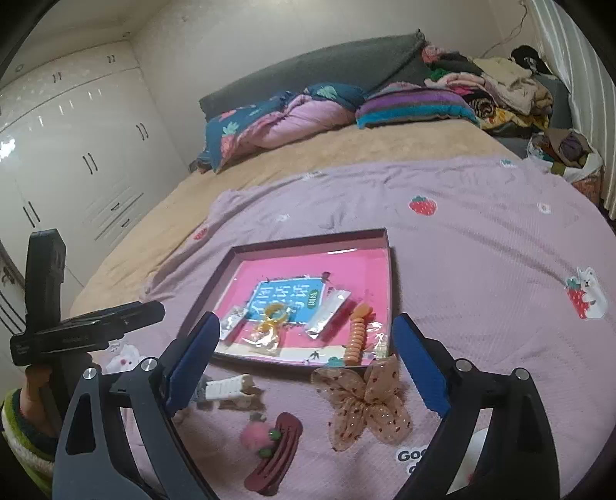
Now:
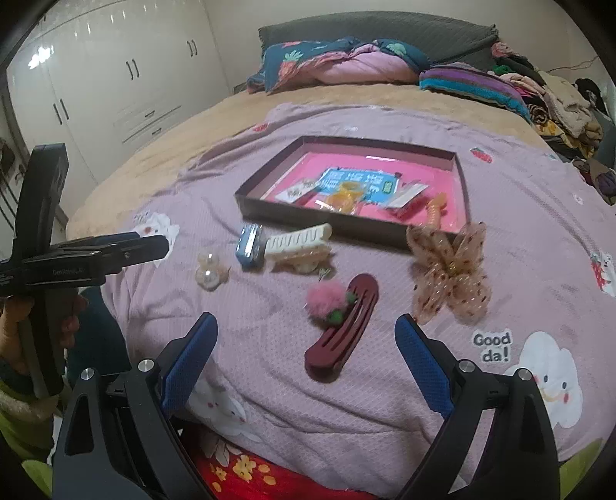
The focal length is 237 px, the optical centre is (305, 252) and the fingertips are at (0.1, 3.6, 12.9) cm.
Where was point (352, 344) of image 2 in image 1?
[283, 470]
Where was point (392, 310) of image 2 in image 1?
[314, 441]
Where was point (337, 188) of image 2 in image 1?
[264, 312]
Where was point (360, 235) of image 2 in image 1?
[282, 371]
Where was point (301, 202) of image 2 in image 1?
[232, 336]
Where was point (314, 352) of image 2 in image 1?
[251, 478]
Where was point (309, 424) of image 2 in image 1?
out of view
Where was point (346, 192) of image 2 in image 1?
[269, 321]
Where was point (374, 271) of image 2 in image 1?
[296, 406]
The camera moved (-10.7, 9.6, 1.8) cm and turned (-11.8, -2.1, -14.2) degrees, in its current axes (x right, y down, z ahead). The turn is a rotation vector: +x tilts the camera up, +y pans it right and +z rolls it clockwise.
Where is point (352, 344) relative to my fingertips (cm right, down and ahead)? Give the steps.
In image 1: (283, 470)
Lens distortion: too large to triangulate
Depth ≈ 19.3 cm
Right of the camera ≈ 4.1 cm
Down from the camera ≈ 8.0 cm
Offset = (right, down, depth) − fingertips = (4.1, 8.0, 19.3) − (0.1, 3.6, 12.9) = (4.0, 4.4, 6.4) cm
Between the fingers? no
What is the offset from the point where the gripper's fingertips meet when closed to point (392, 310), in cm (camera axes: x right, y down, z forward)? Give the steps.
In image 1: (314, 441)
Lens distortion: too large to triangulate
Depth ≈ 20.6 cm
Right of the camera ≈ 8.1 cm
Down from the camera ≈ 5.4 cm
Offset = (right, down, depth) − fingertips = (8.1, 5.4, 20.6) − (0.1, 3.6, 12.9) = (8.0, 1.8, 7.7) cm
Between the fingers? no
